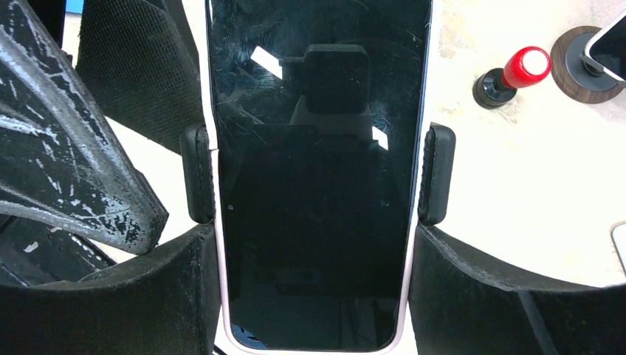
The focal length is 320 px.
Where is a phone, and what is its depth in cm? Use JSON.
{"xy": [314, 68], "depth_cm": 9.8}
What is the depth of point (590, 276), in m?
0.351
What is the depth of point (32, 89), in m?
0.065
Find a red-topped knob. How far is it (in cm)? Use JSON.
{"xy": [528, 66], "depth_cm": 29.2}
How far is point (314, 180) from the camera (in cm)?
10.8
